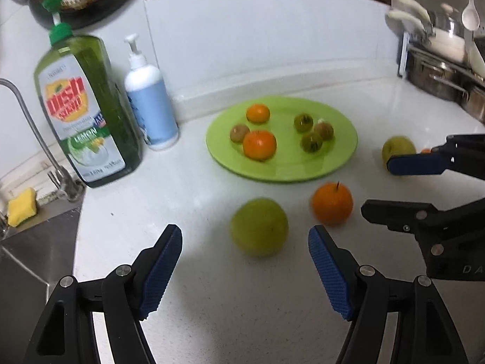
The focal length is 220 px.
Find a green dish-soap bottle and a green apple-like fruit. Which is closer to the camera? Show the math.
Green dish-soap bottle: pixel (90, 122), depth: about 21.8 cm
Green apple-like fruit: pixel (260, 224), depth: about 15.9 cm
Depths: 15.9 < 21.8
Answer: green apple-like fruit
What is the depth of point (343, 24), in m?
0.395
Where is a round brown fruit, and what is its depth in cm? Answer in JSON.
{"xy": [303, 121], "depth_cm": 29.9}
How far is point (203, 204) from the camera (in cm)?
23.7
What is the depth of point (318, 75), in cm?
44.4
